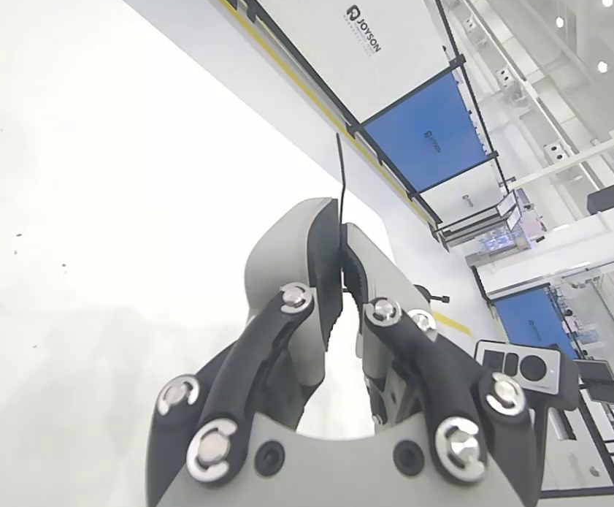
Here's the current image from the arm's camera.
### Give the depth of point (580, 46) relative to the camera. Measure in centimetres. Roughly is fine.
393 centimetres

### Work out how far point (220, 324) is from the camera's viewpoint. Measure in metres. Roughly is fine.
0.31 metres

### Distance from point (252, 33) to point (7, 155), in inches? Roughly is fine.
83 inches

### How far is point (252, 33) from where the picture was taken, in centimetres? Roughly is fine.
191 centimetres

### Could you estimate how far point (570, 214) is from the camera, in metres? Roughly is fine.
4.22 metres

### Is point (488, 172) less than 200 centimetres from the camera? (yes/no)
no

